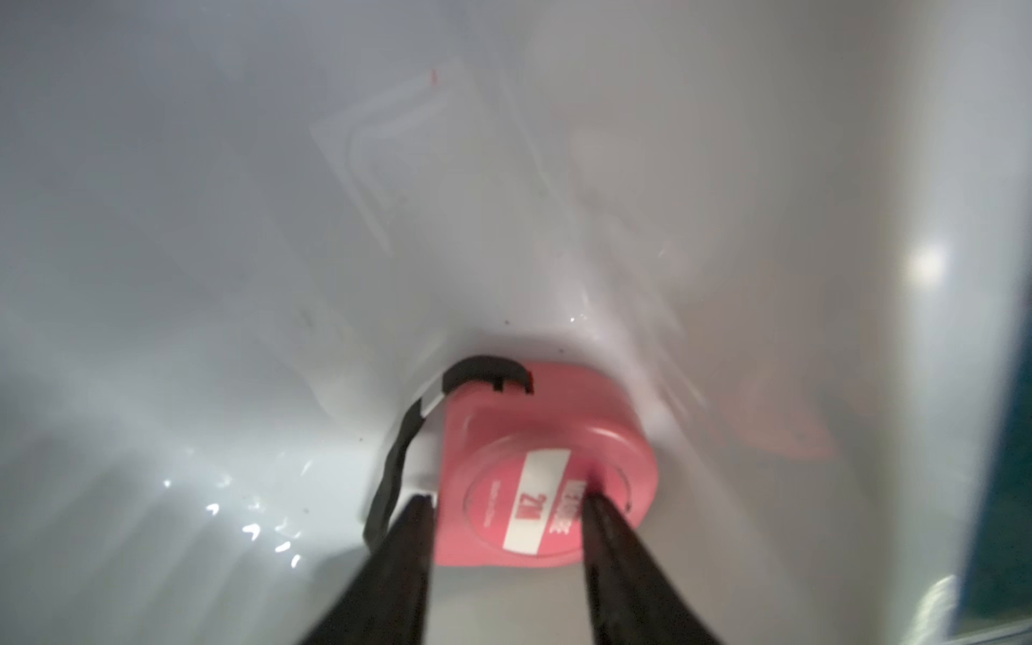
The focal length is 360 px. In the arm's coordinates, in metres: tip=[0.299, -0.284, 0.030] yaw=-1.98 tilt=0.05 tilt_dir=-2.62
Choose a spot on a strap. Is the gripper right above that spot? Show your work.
Strap: pixel (492, 370)
Where the gripper would land: (511, 518)
Error right in the picture ≈ -0.004 m
Error up in the picture ≈ 0.036 m
Picture right, in the arm's axes = (cos(yaw), sin(yaw)) = (cos(-1.98), sin(-1.98)) = (-0.398, -0.917)
Picture up, in the arm's axes = (-sin(yaw), cos(yaw)) = (0.917, -0.398)
Move = error right × picture right + error up × picture up = -0.004 × (-0.398, -0.917) + 0.036 × (0.917, -0.398) = (0.035, -0.011) m
Target = tip + move = (0.299, -0.284) + (0.035, -0.011) = (0.334, -0.295) m
Distance to move = √(0.035² + (-0.011)²) = 0.037 m
Lined up (within 0.02 m)? 0.037 ≥ 0.02, so no
